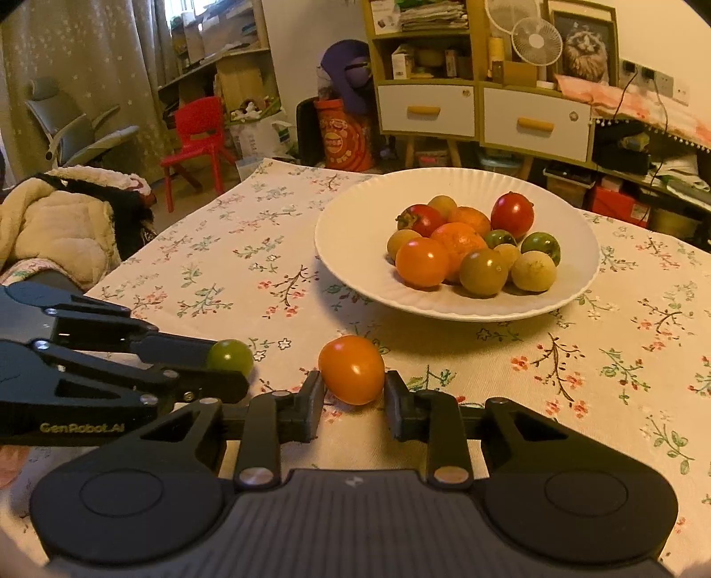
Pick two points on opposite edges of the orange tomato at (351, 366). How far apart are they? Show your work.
Actual size ≈ 3.2 cm
Edges: (340, 337), (366, 404)
Size in pixels = √((366 − 340)² + (404 − 337)²) = 72 px
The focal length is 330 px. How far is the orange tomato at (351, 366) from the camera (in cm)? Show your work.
Distance from the camera = focal length × actual size / size in pixels = 330 × 3.2 / 72 = 14.7 cm
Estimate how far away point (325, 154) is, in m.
1.418
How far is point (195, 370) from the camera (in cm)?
14.1
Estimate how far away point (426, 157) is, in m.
1.173
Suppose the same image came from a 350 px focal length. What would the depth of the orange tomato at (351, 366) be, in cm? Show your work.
Distance from the camera = focal length × actual size / size in pixels = 350 × 3.2 / 72 = 15.6 cm
